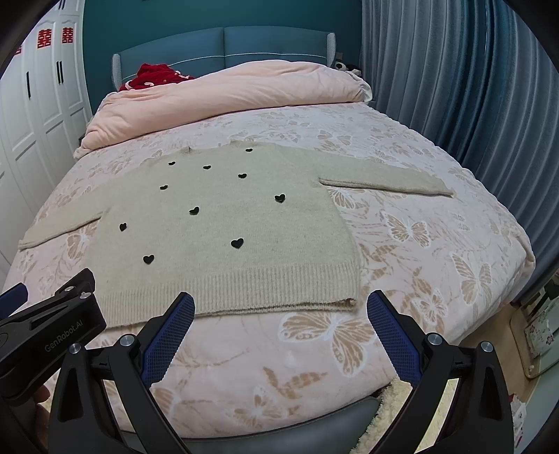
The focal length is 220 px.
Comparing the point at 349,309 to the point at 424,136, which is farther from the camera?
the point at 424,136

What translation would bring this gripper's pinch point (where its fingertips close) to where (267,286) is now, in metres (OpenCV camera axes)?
(-0.019, 0.033, 0.156)

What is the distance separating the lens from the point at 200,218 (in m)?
0.38

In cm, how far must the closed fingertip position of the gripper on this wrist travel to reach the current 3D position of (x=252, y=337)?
14.9

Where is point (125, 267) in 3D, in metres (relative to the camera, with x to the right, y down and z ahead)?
(-0.260, 0.056, 0.292)

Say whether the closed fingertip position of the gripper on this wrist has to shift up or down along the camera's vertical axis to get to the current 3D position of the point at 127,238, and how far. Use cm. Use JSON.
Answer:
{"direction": "up", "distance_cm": 2.9}

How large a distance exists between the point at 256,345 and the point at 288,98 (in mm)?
1182

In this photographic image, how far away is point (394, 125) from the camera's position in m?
0.93

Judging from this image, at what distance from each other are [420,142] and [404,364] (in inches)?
41.34

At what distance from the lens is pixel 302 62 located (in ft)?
3.81

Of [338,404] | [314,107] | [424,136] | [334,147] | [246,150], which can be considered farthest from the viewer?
[424,136]

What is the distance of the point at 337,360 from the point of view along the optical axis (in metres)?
0.23

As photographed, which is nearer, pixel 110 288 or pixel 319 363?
pixel 319 363

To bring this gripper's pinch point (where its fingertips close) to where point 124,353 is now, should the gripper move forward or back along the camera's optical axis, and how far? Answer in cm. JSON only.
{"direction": "back", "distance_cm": 7.4}

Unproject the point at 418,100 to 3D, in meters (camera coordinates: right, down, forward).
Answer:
(1.066, -1.041, 1.181)

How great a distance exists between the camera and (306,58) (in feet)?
4.73

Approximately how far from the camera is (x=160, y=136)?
2.465ft

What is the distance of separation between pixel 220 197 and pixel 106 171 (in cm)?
52.5

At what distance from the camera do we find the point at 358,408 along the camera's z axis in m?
0.20

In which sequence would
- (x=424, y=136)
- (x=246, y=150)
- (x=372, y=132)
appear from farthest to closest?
(x=424, y=136) → (x=372, y=132) → (x=246, y=150)

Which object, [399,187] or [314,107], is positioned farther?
[314,107]

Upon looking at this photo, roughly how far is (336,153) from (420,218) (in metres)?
0.33

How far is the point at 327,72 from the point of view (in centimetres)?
118.1

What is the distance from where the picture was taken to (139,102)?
29.92 inches

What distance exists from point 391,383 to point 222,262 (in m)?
0.30

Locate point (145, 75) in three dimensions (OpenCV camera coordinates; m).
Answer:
(-0.841, -0.988, 0.870)

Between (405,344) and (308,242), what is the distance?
0.899 feet
